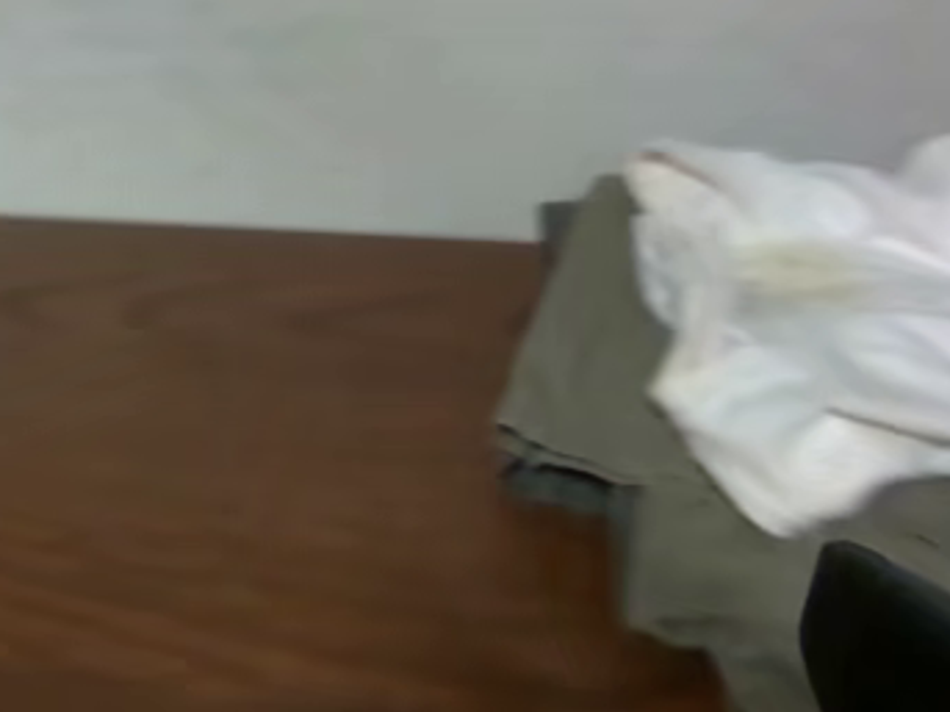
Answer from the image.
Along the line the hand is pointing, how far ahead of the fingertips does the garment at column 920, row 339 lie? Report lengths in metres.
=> 0.235 m.
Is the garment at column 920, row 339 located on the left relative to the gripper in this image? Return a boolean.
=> False
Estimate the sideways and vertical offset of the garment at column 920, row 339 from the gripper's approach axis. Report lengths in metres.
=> Right by 0.217 m, then down by 0.088 m.
